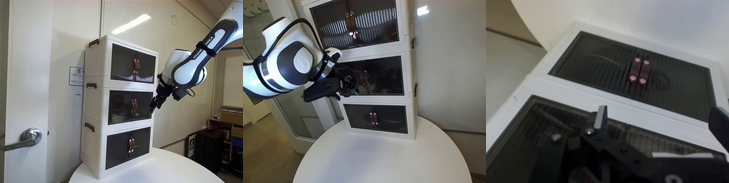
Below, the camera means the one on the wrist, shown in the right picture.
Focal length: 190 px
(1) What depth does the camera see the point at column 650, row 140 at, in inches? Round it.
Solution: ~15 in
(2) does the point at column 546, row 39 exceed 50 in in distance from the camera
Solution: no
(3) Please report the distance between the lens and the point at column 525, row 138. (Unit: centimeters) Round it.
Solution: ~33 cm
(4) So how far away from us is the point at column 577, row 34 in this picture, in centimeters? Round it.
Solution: ~57 cm
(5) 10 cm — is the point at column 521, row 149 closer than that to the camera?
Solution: no
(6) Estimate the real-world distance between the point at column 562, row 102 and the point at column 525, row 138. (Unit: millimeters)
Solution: ~98 mm
